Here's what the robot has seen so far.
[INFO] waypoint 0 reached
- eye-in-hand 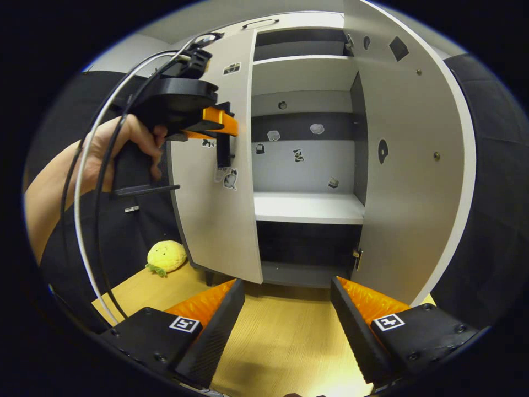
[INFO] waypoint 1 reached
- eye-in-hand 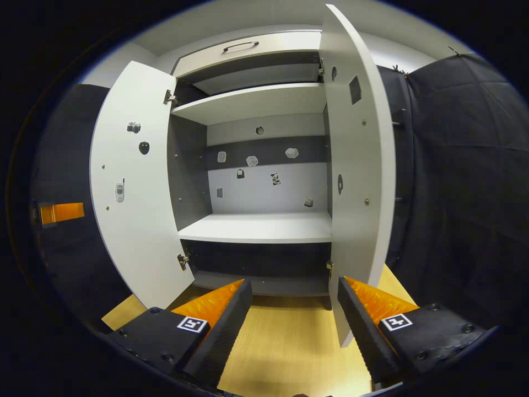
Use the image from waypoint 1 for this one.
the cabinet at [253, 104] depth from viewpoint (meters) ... 0.483
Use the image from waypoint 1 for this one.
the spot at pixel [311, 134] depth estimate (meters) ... 0.581
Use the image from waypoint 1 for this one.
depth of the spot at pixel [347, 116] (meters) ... 0.189
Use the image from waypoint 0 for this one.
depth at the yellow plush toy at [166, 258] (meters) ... 0.540
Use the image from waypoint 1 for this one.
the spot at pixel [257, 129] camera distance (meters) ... 0.622
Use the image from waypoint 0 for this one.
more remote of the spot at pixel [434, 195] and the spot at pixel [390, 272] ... spot at pixel [390, 272]
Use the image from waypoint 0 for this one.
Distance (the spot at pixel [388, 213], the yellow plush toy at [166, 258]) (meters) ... 0.671
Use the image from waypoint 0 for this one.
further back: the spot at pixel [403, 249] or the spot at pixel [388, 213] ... spot at pixel [388, 213]
